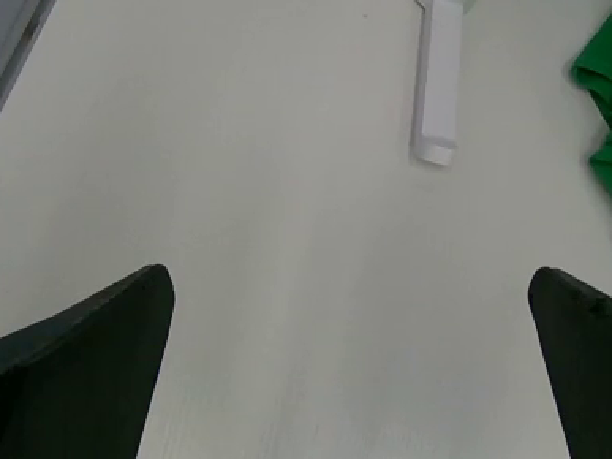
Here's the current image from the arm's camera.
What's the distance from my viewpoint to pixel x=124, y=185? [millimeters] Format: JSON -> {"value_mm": 471}
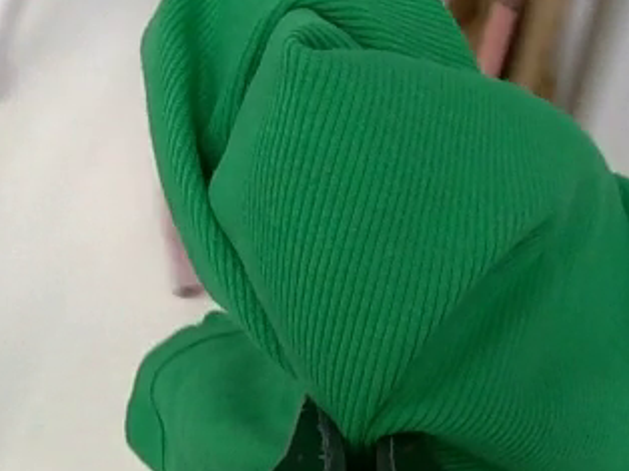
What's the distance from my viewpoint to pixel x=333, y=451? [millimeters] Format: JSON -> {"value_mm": 109}
